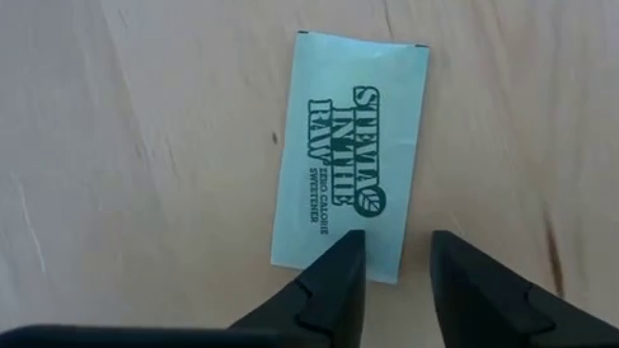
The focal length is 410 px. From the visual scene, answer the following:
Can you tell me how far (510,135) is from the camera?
102 millimetres

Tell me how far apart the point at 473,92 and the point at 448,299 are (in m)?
0.05

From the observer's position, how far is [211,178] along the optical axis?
115 millimetres

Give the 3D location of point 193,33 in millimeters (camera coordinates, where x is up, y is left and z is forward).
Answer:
(38, 31, 116)

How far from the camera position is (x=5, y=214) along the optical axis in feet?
0.41

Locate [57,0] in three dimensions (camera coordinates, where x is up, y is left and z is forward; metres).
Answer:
(0.049, 0.070, 0.122)

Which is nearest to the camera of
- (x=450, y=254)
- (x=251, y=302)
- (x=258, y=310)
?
(x=258, y=310)

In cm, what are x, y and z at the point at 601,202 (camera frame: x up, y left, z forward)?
(-0.7, -7.6, 9.9)

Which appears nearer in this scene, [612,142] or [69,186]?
[612,142]

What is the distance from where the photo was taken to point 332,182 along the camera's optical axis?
108mm

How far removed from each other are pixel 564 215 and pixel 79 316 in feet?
0.45

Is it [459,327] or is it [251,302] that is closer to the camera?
[459,327]

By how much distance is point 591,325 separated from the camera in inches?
2.20

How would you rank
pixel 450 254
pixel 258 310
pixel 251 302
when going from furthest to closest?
pixel 251 302 → pixel 450 254 → pixel 258 310

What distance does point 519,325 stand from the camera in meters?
0.06

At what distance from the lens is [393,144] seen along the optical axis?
10.5 cm

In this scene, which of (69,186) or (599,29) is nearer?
(599,29)

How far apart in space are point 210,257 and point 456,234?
6.7 centimetres

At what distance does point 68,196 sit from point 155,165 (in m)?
0.03

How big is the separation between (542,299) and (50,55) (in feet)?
0.45

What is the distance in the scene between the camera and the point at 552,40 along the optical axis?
3.95 inches

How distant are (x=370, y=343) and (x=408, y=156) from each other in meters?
0.05

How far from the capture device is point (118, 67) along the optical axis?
0.12 meters
